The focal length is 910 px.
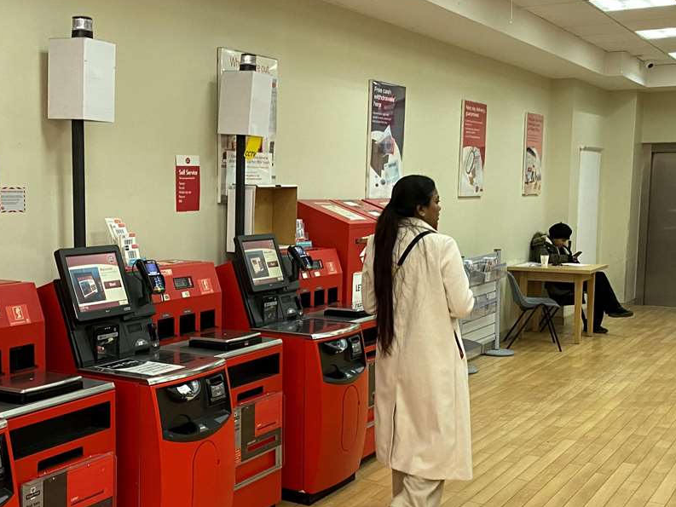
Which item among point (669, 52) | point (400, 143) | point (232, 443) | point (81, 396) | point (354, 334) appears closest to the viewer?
point (81, 396)

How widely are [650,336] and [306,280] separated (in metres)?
6.48

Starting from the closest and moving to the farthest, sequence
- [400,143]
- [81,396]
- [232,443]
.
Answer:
1. [81,396]
2. [232,443]
3. [400,143]

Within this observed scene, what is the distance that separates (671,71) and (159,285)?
975 cm

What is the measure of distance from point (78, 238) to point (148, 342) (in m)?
0.60

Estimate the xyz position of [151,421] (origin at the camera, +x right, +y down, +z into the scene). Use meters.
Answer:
(-0.70, 0.63, 3.34)

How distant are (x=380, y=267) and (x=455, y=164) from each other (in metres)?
4.85

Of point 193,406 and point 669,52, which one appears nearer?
point 193,406

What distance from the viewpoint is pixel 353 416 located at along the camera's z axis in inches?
188

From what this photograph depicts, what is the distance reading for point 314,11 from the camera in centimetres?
623

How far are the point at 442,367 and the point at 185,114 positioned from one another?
2.10 m

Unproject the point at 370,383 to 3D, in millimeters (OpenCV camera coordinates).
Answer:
(182, 750, 5251)

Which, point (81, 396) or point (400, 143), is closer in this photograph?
point (81, 396)

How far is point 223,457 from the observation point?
367 cm

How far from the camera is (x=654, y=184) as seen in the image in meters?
13.5

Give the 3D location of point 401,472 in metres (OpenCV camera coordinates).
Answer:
(0.27, 0.95, 3.97)

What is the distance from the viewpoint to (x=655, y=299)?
1367 cm

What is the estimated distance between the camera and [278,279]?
4.91 metres

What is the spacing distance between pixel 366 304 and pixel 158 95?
1.67 m

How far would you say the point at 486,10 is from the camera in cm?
752

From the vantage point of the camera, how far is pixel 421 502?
13.0 feet

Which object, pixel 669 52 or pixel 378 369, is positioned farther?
pixel 669 52

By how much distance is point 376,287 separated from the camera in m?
3.95
